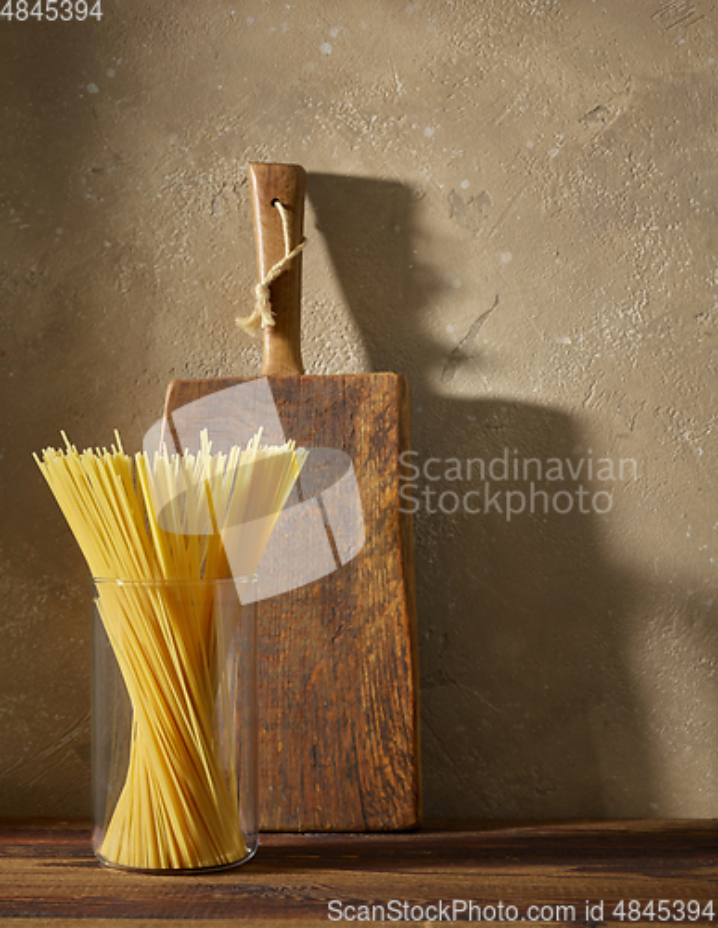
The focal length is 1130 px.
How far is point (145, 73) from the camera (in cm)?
83.8
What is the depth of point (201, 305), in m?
0.82
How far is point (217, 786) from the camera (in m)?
0.64
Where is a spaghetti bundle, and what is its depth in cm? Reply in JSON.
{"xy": [173, 626], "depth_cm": 64.0}
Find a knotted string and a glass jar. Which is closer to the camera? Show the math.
Knotted string: pixel (269, 277), depth: about 78.4 cm
Glass jar: pixel (175, 722), depth: about 64.1 cm
Depths: 64.1 < 78.4
Answer: glass jar
